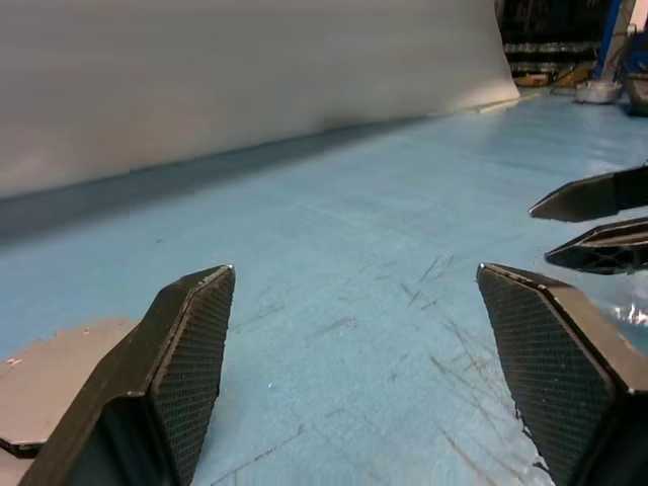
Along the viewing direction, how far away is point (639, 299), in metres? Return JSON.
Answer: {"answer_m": 0.239}
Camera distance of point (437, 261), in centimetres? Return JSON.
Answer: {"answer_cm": 30.2}
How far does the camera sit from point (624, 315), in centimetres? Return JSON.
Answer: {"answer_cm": 22.7}
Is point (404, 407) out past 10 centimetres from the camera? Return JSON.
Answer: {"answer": true}
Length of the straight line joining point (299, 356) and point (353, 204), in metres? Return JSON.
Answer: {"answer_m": 0.228}
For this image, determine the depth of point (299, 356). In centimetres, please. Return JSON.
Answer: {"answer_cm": 22.0}
